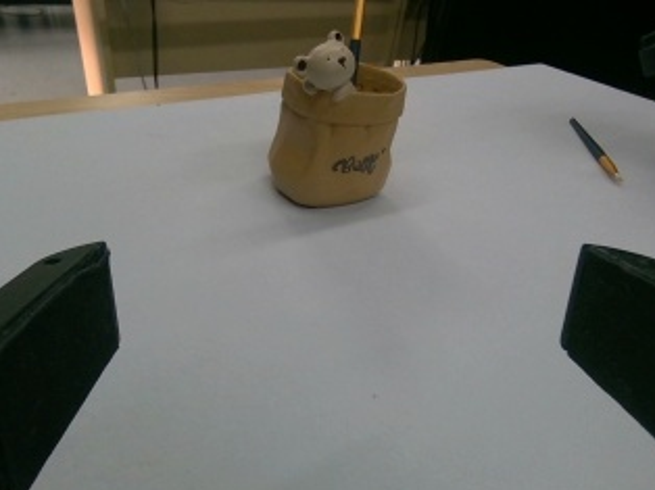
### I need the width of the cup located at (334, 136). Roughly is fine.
7 centimeters

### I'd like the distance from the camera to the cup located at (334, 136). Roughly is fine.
27 centimeters

